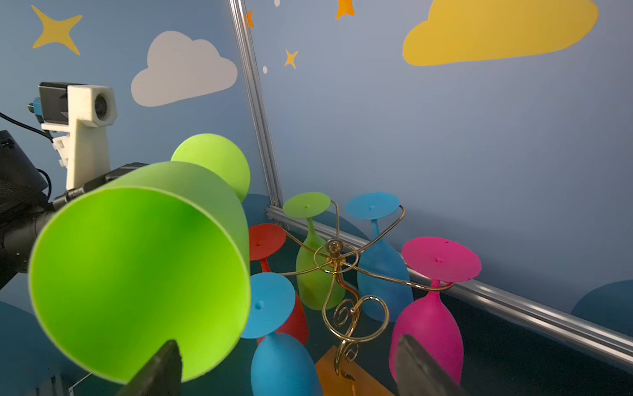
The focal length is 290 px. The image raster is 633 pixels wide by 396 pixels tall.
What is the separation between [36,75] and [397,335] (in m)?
0.797

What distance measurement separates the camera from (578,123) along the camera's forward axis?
0.468 metres

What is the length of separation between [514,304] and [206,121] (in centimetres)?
83.0

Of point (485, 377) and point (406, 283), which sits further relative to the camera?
point (485, 377)

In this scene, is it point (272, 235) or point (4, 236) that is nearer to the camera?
point (4, 236)

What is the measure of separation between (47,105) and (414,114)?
584mm

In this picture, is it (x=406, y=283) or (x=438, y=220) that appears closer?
(x=406, y=283)

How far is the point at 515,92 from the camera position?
497 millimetres

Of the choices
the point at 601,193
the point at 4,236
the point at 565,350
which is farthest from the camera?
the point at 565,350

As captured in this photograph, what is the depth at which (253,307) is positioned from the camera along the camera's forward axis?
0.287 meters

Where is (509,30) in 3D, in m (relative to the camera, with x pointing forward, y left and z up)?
(0.469, -0.291, 0.240)

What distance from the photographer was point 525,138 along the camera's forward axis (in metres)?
0.514

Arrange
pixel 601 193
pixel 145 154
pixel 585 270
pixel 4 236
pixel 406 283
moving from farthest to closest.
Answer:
pixel 145 154
pixel 585 270
pixel 601 193
pixel 406 283
pixel 4 236

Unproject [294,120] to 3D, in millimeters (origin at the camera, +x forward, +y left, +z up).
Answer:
(839, 69, 215)

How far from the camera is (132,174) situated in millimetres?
119

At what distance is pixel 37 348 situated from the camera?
608mm

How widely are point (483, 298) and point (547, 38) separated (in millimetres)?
444

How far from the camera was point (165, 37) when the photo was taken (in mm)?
684

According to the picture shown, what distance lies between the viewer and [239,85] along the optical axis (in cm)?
86.7

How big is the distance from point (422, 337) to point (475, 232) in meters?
0.354

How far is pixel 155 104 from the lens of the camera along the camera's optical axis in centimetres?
69.7

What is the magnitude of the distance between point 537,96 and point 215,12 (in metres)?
0.767

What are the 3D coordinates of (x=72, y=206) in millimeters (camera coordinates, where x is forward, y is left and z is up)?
(104, 98, -3)
